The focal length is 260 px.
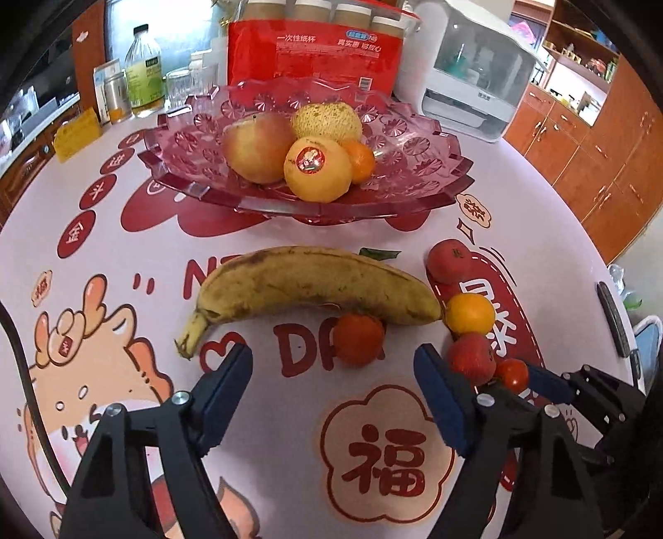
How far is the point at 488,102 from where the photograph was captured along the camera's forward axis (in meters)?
0.327

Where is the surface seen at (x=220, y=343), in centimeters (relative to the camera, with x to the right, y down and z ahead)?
(-6.5, 3.7, 13.7)

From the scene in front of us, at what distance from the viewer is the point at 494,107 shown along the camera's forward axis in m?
0.335

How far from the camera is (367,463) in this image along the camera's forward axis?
112mm

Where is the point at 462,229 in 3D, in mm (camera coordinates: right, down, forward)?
(134, -53, 230)

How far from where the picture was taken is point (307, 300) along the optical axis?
13.7 centimetres

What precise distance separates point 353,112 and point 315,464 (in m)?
0.279

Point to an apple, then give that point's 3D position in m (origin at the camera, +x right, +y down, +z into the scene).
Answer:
[257, 149], at (-0.055, -0.100, 0.171)

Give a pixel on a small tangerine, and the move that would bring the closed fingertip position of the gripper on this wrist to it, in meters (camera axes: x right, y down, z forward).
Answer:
(363,160), offset (0.029, -0.139, 0.071)

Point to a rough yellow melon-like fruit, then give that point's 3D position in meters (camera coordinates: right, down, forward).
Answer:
(327,120), at (-0.002, -0.146, 0.199)

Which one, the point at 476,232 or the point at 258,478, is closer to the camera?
the point at 258,478

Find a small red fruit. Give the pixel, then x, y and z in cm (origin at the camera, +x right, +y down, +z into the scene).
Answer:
[359, 340], at (1.5, 3.1, 12.8)

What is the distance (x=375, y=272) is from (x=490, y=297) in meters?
0.124

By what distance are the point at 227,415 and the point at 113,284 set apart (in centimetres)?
14.8

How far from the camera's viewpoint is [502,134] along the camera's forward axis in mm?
412

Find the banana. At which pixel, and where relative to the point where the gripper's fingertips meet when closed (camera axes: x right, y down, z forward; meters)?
(315, 286), offset (-0.007, -0.032, 0.004)

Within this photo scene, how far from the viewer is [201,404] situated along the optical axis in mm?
68

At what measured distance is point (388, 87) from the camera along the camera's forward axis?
1.132ft

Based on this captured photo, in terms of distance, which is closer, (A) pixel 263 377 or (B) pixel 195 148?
(A) pixel 263 377

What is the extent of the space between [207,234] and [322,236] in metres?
0.090

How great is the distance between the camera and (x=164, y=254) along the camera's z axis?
163mm

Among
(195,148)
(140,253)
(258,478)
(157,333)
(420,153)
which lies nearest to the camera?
(258,478)
